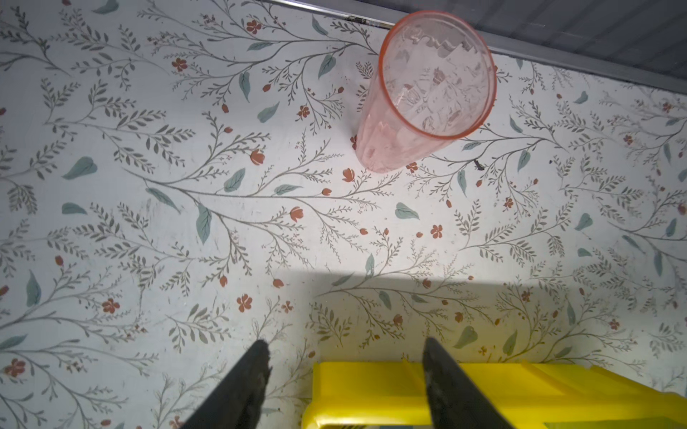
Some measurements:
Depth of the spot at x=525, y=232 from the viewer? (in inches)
about 12.4 in
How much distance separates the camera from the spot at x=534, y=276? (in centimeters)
about 31.3 cm
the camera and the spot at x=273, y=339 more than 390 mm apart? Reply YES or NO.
NO
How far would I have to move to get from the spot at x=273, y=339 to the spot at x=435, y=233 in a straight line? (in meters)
about 0.219 m
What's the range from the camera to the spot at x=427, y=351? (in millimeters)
about 90 mm
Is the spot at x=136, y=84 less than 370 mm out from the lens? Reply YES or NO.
YES
